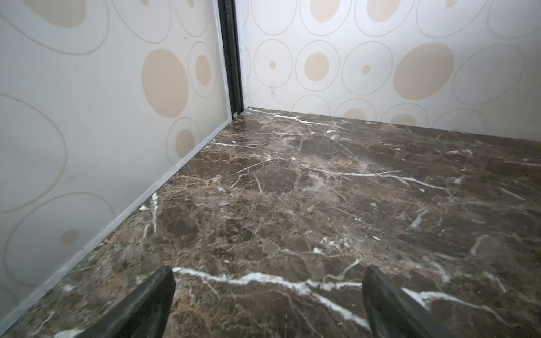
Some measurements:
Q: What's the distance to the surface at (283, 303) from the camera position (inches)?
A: Approx. 6.4in.
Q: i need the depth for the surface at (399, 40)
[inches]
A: Approx. 15.4in.
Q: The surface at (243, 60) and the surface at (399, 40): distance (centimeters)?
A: Approx. 35.7cm.
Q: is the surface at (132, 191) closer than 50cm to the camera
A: Yes.
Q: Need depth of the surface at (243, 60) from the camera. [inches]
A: Approx. 19.8in.
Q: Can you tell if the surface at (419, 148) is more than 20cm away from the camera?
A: Yes.
